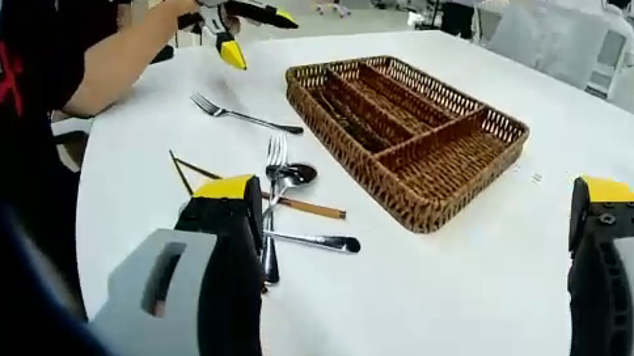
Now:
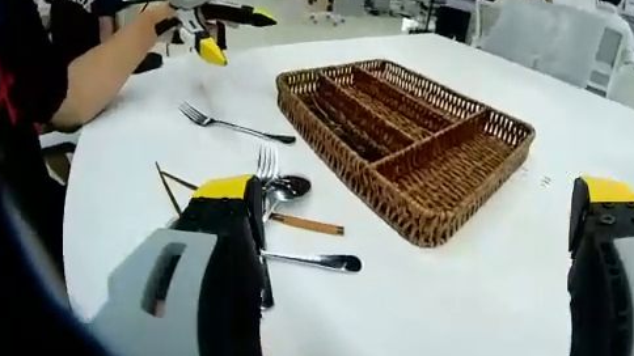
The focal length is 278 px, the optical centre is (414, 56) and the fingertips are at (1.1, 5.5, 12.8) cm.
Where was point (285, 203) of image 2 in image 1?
[292, 189]
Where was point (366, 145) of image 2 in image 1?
[369, 138]
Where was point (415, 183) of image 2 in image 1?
[413, 174]
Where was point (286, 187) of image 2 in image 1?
[293, 174]
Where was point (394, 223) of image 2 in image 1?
[392, 209]
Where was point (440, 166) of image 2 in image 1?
[438, 160]
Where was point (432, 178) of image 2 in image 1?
[430, 170]
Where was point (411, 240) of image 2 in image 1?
[407, 225]
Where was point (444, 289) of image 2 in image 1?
[435, 273]
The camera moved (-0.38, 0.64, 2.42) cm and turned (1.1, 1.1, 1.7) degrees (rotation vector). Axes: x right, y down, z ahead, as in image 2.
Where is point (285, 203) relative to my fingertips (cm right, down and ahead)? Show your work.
In image 1: (292, 189)
Lens distortion: too large to triangulate
Depth by eye ~ 23.9 cm
Right of the camera ~ -13.6 cm
Down from the camera ~ 15.5 cm
From the fingertips = (right, down, depth) - fingertips = (-13.6, 15.5, 23.9) - (1.1, 5.5, 12.8) = (-14.7, 10.0, 11.1) cm
Between the fingers? no
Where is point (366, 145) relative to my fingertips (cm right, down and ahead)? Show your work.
In image 1: (369, 138)
Lens distortion: small
Without the rotation = (369, 138) rotated by (-1.1, -1.1, -1.7) degrees = (366, 146)
Disparity in y = 146 - 145 = 1 px, too small to triangulate
Depth by eye ~ 36.2 cm
Right of the camera ~ -6.6 cm
Down from the camera ~ 12.3 cm
From the fingertips = (right, down, depth) - fingertips = (-6.6, 12.3, 36.2) - (1.1, 5.5, 12.8) = (-7.7, 6.8, 23.4) cm
Between the fingers? no
